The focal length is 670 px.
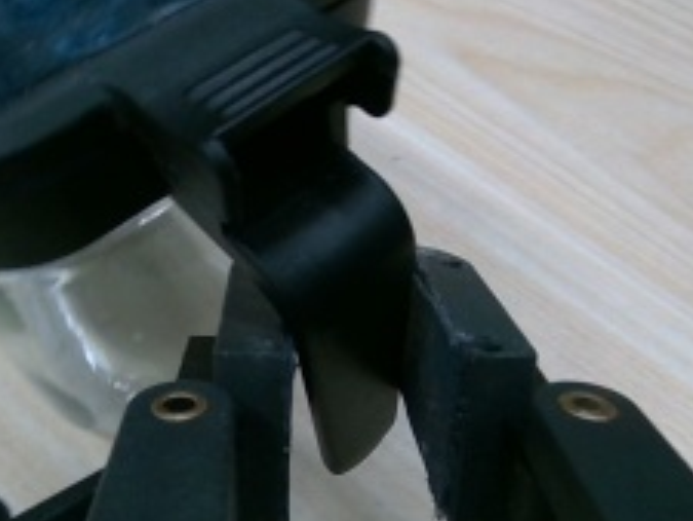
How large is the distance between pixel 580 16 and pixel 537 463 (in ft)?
0.590

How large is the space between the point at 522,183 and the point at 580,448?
0.118m

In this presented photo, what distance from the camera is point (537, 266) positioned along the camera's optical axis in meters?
0.162

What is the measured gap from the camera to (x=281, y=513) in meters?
0.075

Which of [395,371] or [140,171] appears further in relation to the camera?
[395,371]

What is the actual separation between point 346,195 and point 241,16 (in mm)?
21

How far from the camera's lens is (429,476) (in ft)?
0.269

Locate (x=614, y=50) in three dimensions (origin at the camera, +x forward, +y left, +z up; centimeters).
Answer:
(20.4, -7.8, 6.2)

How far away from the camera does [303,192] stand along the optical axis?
2.77 inches

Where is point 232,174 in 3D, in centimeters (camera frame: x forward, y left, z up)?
(6.0, 1.0, 0.8)

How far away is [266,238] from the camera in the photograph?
6.9cm

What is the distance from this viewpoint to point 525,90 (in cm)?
19.3

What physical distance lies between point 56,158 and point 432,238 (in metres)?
0.115

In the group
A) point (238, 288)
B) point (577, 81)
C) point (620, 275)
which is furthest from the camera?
point (577, 81)

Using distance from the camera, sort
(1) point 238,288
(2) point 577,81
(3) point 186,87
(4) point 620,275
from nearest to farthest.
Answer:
(3) point 186,87
(1) point 238,288
(4) point 620,275
(2) point 577,81

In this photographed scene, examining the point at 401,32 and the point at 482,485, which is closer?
the point at 482,485

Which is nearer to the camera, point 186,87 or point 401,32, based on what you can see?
point 186,87

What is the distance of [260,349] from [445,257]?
3.3 centimetres

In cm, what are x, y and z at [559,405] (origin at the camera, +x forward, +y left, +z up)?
(7.1, -2.2, -1.5)

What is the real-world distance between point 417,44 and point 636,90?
0.063 m

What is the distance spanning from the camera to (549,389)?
0.074 meters

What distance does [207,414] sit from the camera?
0.066 meters

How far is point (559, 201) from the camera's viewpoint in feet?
0.567
